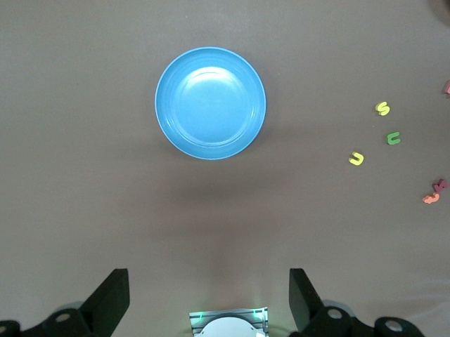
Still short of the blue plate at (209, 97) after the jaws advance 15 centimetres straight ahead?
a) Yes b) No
a
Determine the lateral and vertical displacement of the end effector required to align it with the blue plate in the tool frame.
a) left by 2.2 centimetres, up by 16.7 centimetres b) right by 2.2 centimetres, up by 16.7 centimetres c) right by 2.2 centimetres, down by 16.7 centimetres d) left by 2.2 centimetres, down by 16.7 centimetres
a
